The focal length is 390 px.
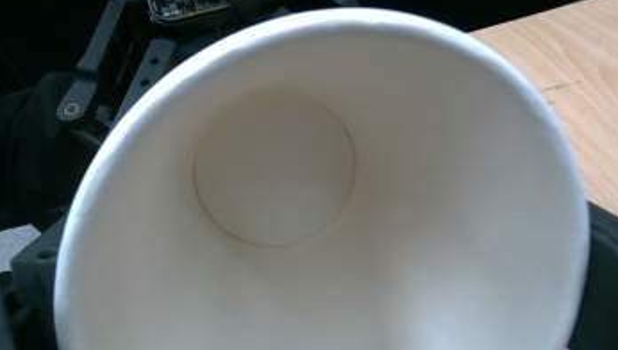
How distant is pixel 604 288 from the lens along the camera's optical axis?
6.5cm

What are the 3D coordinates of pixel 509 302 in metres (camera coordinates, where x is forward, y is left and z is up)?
(0.077, -0.039, -0.025)

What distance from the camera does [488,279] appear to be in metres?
0.081

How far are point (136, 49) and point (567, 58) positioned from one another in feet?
1.304

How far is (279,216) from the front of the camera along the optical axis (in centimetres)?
12.7

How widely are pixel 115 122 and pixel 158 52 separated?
3.1 centimetres

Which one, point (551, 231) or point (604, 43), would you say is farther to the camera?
point (604, 43)

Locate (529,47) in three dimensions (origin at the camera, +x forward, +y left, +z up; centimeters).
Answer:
(41.1, -23.0, 13.4)

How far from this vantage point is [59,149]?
1.019ft

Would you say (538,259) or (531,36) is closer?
(538,259)

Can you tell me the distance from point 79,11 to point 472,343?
1063 mm

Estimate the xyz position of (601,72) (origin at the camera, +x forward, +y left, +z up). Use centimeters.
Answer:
(35.3, -25.9, 9.1)

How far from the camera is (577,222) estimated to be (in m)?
0.065

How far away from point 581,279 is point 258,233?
87mm

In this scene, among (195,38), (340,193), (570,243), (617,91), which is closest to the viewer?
(570,243)

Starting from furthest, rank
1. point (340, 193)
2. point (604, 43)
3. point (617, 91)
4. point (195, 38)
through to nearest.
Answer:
point (604, 43), point (617, 91), point (195, 38), point (340, 193)

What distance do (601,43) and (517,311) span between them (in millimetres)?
423

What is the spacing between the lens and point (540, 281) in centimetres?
7.1

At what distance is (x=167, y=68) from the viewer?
0.449 feet

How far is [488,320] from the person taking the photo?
3.15 inches

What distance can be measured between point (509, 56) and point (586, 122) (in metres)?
0.128

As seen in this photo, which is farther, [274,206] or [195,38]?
[195,38]

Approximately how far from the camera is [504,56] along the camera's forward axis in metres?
0.411
